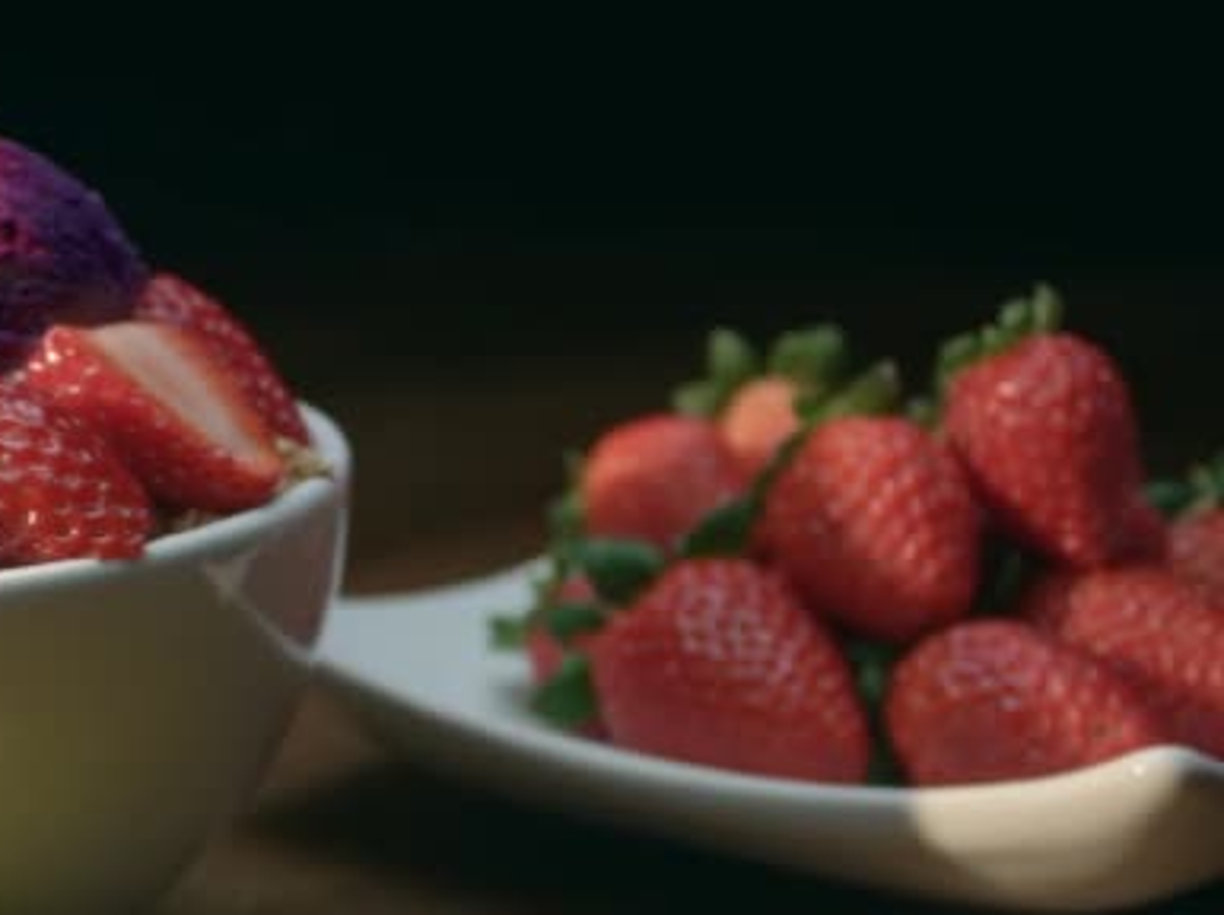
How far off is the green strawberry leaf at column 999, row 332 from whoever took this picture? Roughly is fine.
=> 63 cm
